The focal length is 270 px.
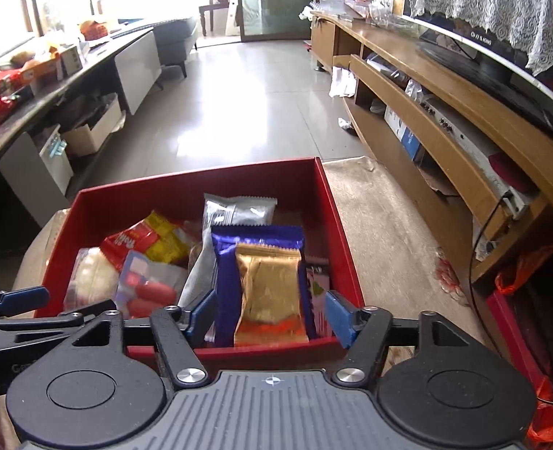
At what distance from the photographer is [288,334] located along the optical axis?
0.17 m

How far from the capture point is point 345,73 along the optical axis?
0.88 metres

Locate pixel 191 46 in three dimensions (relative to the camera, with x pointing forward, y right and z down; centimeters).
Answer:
(146.6, -56.3, -120.3)

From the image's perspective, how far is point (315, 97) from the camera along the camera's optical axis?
1.15 meters

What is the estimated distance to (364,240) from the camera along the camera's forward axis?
0.927 ft

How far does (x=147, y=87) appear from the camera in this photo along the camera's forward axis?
1.06 meters

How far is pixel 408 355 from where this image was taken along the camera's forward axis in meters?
0.20

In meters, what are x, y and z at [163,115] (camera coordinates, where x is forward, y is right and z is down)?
(1.086, -0.510, -0.500)

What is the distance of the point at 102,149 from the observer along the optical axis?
70.5cm

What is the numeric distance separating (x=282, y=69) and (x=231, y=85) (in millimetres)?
366

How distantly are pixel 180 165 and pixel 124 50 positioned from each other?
1.818ft

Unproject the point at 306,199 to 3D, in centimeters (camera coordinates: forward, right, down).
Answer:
(29.2, 3.2, -2.8)

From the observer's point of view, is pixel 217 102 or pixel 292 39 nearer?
pixel 217 102

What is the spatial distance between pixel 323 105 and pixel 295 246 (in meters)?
1.05

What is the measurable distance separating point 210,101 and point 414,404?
1.31 m

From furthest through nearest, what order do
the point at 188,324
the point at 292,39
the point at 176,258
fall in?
the point at 292,39 → the point at 176,258 → the point at 188,324

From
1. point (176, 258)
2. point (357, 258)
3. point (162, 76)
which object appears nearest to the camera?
point (176, 258)

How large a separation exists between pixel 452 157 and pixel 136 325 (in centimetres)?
46.7

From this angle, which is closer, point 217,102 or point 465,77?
point 465,77

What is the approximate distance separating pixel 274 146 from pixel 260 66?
968mm

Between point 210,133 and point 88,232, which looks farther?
point 210,133

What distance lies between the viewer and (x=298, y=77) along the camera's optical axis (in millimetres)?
1341

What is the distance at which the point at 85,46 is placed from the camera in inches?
27.05
